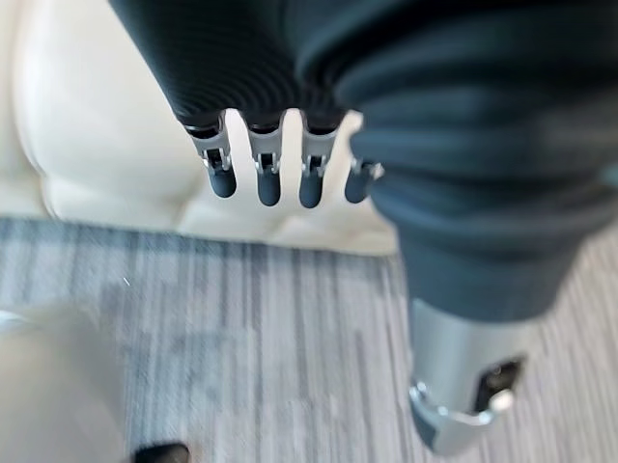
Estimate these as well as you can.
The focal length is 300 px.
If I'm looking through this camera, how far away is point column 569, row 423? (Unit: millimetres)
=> 1078 millimetres
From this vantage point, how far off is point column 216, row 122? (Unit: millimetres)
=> 117 millimetres
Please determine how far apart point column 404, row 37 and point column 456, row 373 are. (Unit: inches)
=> 2.4 inches
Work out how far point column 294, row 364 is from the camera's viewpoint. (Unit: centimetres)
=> 76.3 centimetres
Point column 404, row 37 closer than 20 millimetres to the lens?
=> no
